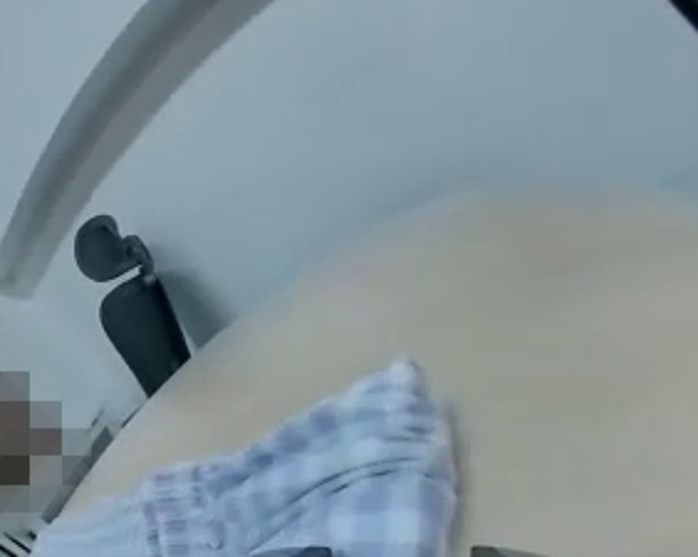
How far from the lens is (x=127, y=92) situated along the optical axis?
1041mm

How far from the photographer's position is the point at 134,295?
0.991 m

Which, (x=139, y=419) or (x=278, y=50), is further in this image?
(x=278, y=50)

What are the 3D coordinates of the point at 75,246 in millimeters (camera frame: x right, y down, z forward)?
(-696, -108, 887)

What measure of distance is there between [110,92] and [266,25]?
1.665 ft

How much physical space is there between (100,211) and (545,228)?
1398 millimetres

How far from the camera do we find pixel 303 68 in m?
0.929

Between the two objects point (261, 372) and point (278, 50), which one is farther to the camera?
point (278, 50)

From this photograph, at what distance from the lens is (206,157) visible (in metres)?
1.078

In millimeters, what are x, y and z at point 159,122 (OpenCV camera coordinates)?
(-551, -468, 1064)

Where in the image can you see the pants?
[357,481]

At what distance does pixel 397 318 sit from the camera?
31.6 centimetres

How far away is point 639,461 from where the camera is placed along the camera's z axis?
90 millimetres

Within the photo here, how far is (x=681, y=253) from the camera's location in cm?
16.5

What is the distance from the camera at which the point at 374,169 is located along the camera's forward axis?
992 millimetres

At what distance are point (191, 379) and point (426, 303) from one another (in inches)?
19.46

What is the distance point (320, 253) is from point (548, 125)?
0.699 m

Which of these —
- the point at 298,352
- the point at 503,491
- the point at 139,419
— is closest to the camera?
the point at 503,491
